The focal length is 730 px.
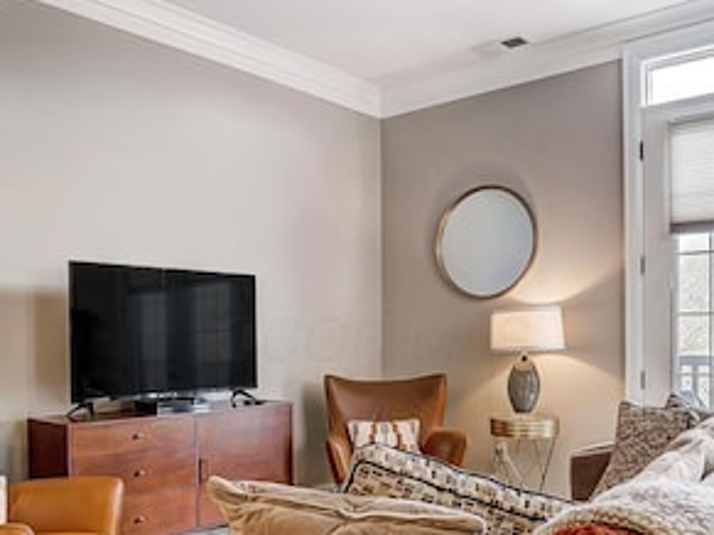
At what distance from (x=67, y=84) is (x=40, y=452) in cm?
170

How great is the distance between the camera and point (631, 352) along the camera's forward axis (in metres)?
3.89

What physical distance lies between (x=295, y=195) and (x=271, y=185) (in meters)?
0.20

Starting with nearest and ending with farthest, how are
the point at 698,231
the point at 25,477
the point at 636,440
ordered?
the point at 636,440, the point at 25,477, the point at 698,231

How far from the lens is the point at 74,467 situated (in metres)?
2.95

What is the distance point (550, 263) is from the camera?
4.30 metres

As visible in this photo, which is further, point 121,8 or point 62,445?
point 121,8

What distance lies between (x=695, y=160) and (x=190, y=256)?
271 centimetres

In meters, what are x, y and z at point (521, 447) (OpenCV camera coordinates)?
(1.00, 1.10, 4.33)

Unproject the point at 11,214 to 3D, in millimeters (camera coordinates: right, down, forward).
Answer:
(-1528, -222, 3297)

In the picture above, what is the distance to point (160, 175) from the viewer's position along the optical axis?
12.8 ft

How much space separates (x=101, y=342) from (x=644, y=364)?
2758 mm

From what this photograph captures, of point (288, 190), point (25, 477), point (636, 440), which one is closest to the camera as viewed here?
point (636, 440)

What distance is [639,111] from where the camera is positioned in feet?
13.2

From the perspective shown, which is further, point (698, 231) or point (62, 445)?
point (698, 231)

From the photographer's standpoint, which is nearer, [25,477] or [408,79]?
[25,477]

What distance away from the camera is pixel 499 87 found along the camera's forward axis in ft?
15.1

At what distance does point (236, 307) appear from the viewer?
3.93 metres

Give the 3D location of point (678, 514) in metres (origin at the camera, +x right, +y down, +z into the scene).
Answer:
(0.52, 0.40, 1.13)

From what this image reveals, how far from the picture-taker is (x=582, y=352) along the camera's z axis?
4.12 m

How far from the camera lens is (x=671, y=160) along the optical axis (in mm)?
3904

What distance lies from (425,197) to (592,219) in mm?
1182

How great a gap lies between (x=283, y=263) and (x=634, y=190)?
2050 mm
